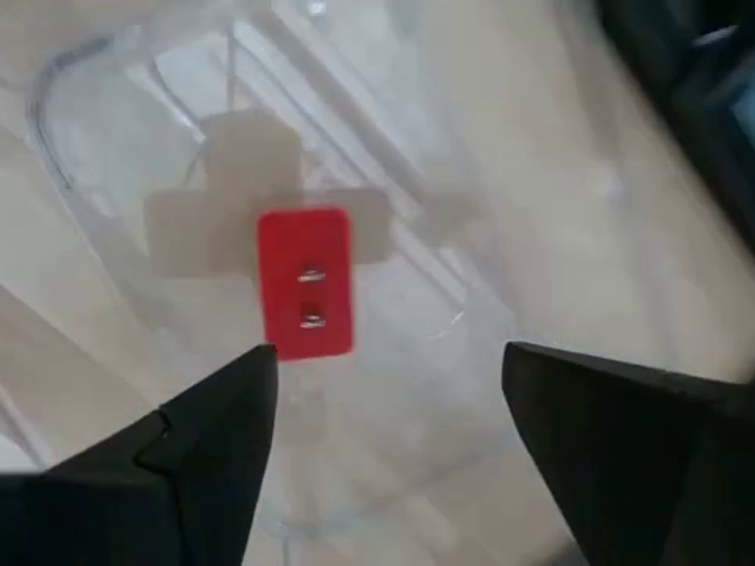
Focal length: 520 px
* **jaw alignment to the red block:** 23 mm to the left / 2 mm up
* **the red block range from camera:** 153 mm
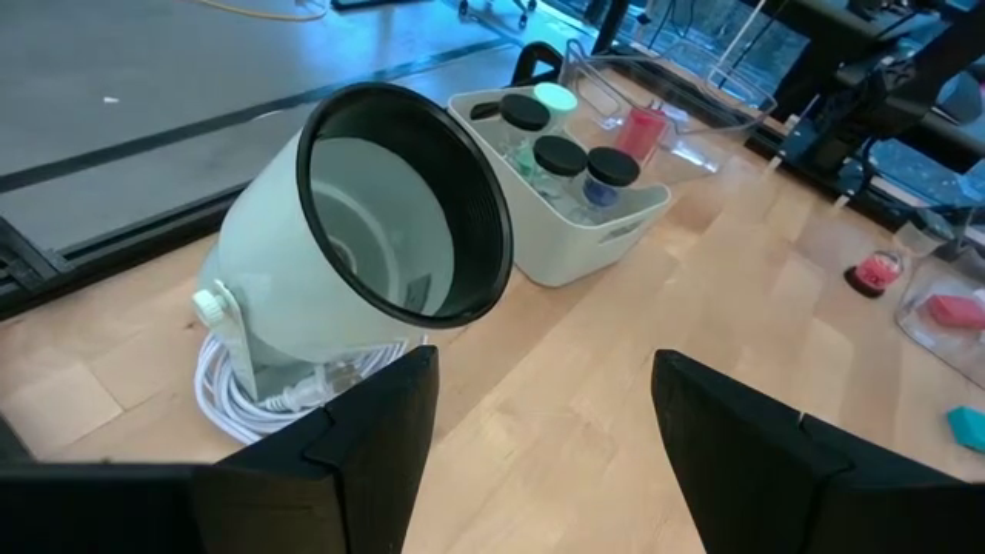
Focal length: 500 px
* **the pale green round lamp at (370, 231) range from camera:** 298 mm
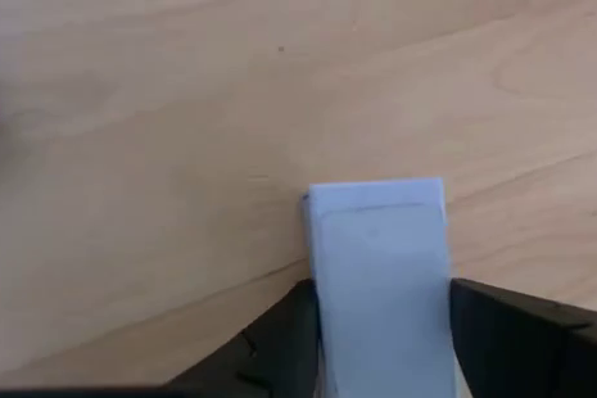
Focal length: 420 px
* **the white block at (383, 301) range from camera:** 99 mm
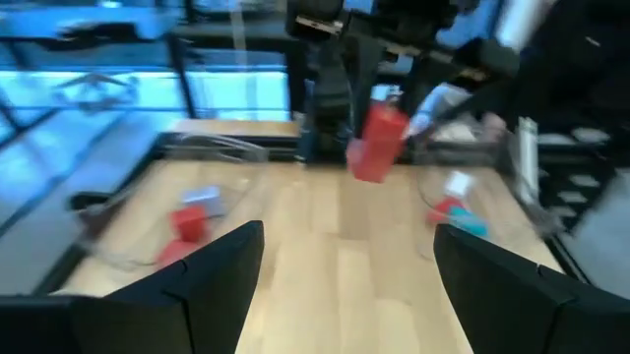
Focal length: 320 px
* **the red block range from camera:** 257 mm
